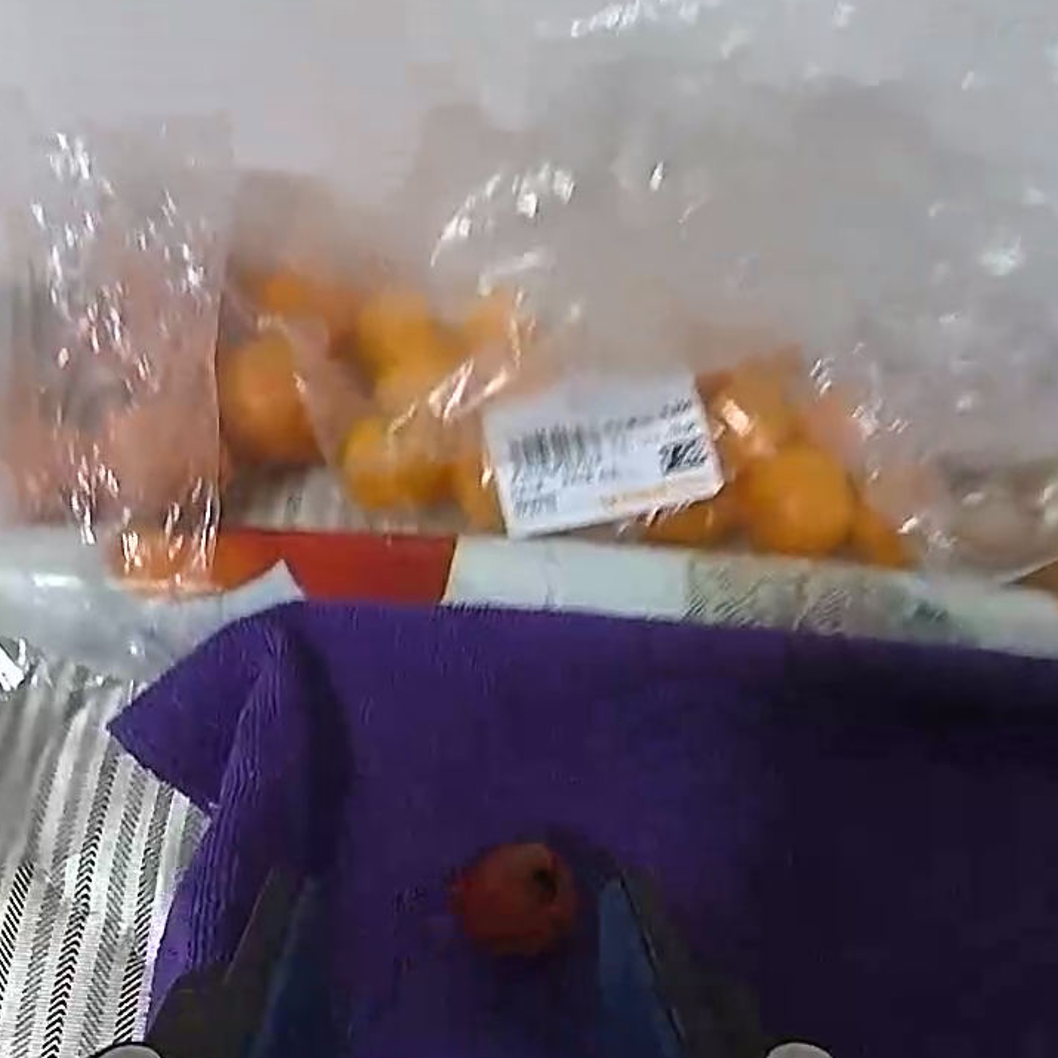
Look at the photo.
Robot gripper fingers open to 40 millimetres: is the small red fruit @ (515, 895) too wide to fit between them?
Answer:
no
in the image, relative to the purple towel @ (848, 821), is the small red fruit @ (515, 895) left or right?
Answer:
left
